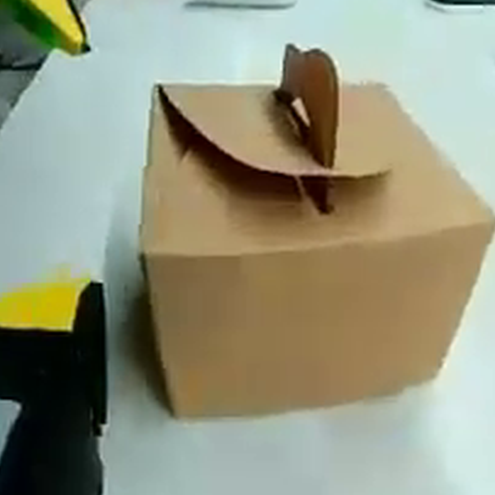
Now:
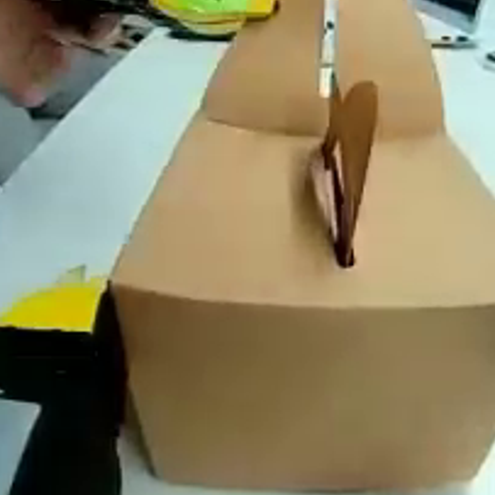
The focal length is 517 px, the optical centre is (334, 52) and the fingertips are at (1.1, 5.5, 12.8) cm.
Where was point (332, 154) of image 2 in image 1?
[295, 107]
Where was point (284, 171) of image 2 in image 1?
[256, 124]
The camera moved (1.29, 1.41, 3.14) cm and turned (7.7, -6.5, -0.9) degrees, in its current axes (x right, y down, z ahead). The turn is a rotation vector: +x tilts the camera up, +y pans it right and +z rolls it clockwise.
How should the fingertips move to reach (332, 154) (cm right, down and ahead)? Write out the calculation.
Match in image 1: (295, 107)
Lens distortion: small
With the camera's turn undone = (295, 107) rotated by (-7.7, 6.5, 0.9) degrees = (352, 178)
Shift in y = 178 - 154 = 24 px
Pixels from centre = 178 - 52 = 126 px
Depth = (focal length × move down - pixels from centre × move ahead) / shift = (517 × 1.41 - 126 × 3.14) / 24 = (728.97 - 395.64) / 24 = 333.33 / 24 = 13.9 cm
Right of the camera = (x - centre x) × depth / focal length = (332 - 334) × 13.9 / 517 = -0.1 cm
Down from the camera = (y - centre y) × depth / focal length = (154 - 52) × 13.9 / 517 = 2.7 cm
From the fingertips = (right, down, depth) - fingertips = (-0.1, 2.7, 13.9) - (1.1, 5.5, 12.8) = (-1.2, -2.8, 1.1) cm
Between the fingers? no
